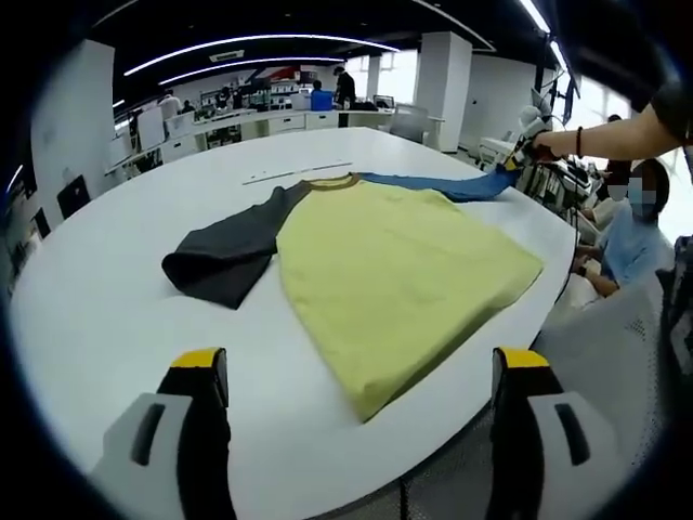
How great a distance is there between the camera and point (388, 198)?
42.0 cm

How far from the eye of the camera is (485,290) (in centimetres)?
24.3

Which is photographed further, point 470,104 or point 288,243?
point 470,104

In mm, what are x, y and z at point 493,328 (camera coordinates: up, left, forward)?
(-83, -152, 212)

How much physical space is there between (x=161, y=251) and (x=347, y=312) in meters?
0.323

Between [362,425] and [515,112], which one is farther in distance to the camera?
[515,112]

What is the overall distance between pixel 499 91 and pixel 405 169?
198.99 inches

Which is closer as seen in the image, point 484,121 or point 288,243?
point 288,243

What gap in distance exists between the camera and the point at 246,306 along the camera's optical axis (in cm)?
22.2

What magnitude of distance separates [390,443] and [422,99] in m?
5.015

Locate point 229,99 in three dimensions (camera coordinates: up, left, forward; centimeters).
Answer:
(381.1, 312.7, 398.6)

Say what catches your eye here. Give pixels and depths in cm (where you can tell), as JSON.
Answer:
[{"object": "white table", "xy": [97, 303]}, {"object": "garment", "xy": [389, 271], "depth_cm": 26.9}]

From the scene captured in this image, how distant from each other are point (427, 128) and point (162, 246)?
9.830 feet

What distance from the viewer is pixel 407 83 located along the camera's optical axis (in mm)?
4367

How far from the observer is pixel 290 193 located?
0.417 m

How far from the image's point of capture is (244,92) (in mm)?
4090

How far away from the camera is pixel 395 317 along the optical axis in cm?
21.5

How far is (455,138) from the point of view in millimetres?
3982
